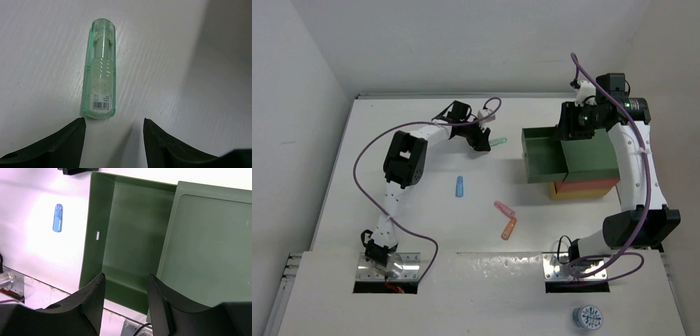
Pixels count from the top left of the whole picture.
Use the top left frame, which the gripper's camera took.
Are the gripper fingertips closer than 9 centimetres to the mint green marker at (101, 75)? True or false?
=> True.
